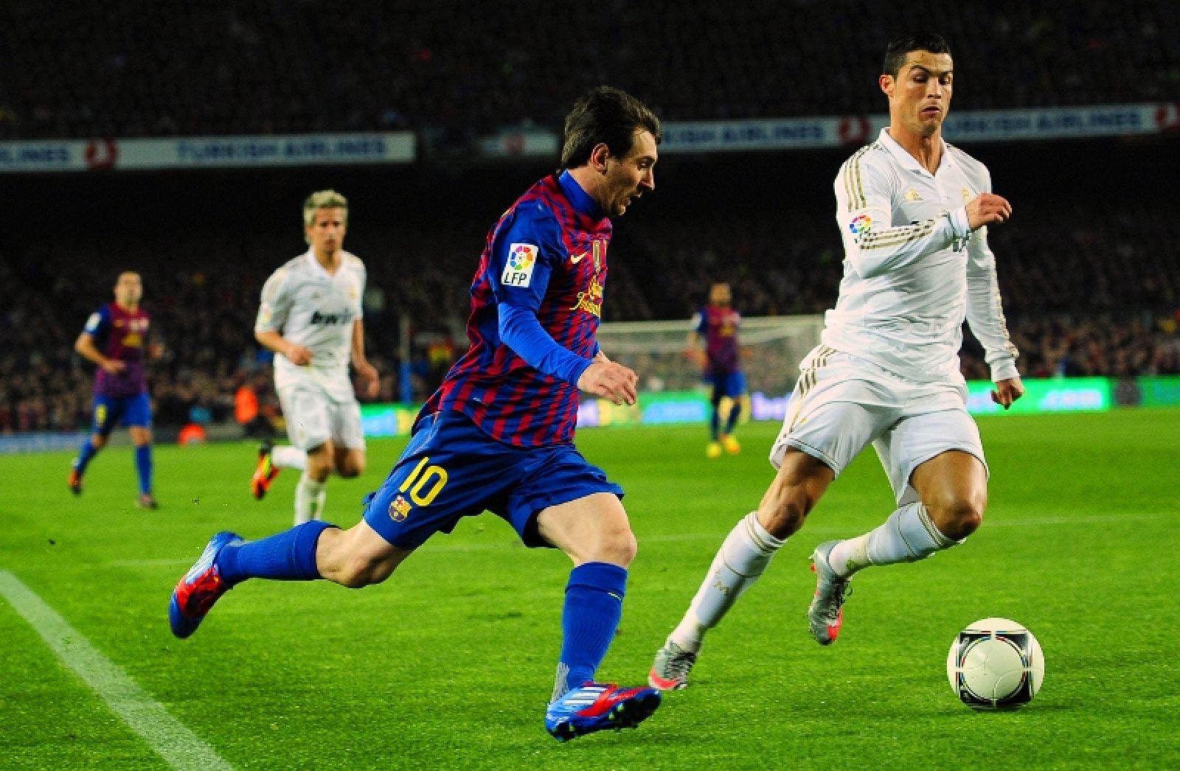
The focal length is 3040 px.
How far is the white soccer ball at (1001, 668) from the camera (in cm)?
885.9
